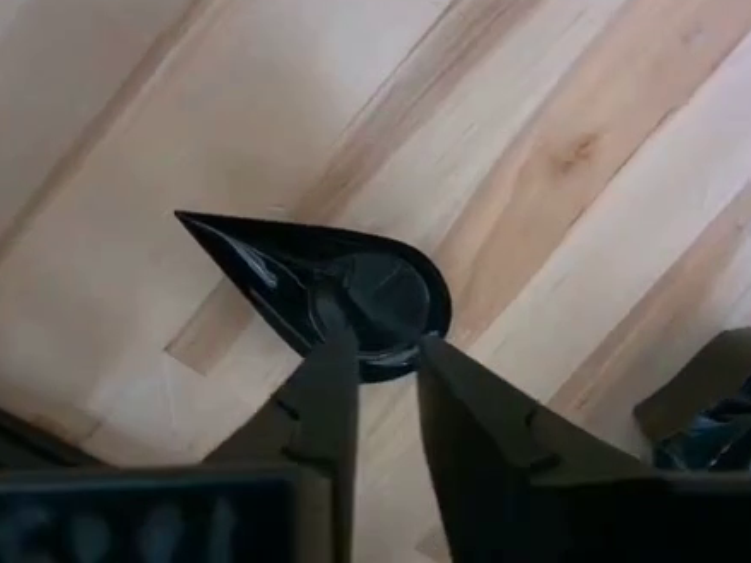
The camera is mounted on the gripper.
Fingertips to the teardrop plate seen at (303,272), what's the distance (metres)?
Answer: 0.066 m
